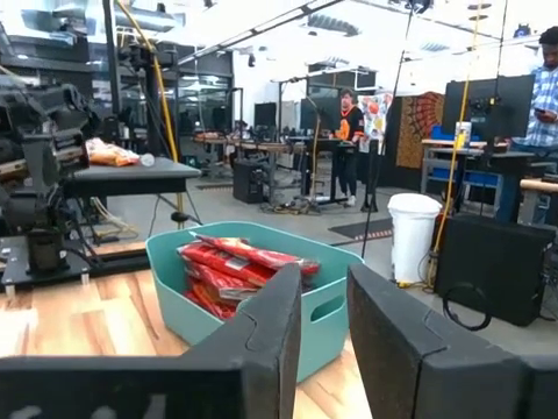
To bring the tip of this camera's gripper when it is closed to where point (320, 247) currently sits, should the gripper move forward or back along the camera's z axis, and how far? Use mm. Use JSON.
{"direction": "forward", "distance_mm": 417}

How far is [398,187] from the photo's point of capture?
576.9 centimetres

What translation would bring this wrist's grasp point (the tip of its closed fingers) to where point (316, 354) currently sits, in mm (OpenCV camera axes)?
(28, 141, 305)

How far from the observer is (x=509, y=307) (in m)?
2.21

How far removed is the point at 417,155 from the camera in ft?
18.00

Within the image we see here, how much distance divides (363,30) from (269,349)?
628.8 centimetres

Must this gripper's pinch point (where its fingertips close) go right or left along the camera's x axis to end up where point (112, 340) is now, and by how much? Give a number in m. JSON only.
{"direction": "left", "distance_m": 0.229}

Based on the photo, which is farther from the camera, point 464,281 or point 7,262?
point 464,281

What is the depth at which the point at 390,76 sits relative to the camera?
5.66 metres

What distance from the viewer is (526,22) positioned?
15.157 ft

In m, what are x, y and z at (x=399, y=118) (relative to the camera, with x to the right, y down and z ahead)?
(1.799, -1.359, 5.542)

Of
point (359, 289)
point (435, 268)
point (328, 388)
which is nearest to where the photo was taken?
point (359, 289)

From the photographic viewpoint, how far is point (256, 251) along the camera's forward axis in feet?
1.59

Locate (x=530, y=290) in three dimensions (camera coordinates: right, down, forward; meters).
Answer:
(1.473, 0.473, 2.128)

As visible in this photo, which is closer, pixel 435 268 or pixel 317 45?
pixel 435 268

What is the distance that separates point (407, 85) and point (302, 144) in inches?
82.22

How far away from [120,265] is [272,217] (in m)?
3.80

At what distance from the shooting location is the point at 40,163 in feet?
1.50

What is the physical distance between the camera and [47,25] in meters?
5.21

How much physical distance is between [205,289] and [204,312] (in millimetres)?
83

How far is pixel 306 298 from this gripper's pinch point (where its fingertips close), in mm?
275

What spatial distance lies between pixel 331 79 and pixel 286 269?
5.86 metres

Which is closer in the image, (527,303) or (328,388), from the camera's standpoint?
(328,388)

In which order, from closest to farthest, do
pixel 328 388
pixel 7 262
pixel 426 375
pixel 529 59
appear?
pixel 426 375 < pixel 328 388 < pixel 7 262 < pixel 529 59

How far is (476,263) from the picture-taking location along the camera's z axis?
2307 millimetres

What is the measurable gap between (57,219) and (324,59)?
5617mm

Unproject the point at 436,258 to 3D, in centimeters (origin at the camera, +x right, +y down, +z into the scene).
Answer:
(109.1, 34.2, 255.5)
